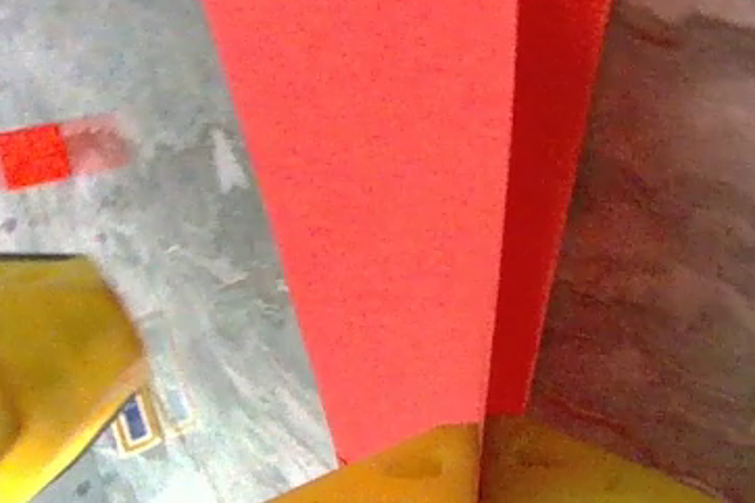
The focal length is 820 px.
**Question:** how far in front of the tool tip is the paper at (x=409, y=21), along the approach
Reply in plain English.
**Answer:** Projected onto the approach axis, the distance from the fingertips to the paper at (x=409, y=21) comes to 1.5 in.

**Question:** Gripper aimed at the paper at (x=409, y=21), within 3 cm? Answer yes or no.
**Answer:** no

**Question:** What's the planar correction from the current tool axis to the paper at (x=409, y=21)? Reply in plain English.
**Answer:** The alignment correction needed for the paper at (x=409, y=21) in the tool frame is 0.4 in left and 1.6 in up.

